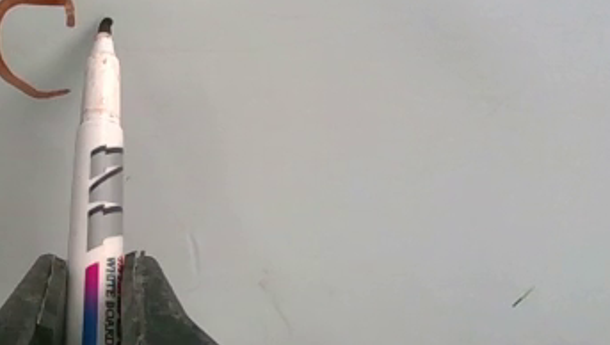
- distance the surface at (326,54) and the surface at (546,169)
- Approximately 8.8 centimeters.
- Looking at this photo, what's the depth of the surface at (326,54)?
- Approximately 20.4 centimeters.
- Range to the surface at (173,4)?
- Approximately 18.3 centimeters.
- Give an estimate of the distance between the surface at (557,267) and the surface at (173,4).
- Approximately 17.4 centimeters.
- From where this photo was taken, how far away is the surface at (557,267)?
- Approximately 29.0 centimeters.
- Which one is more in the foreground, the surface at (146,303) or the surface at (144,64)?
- The surface at (146,303).
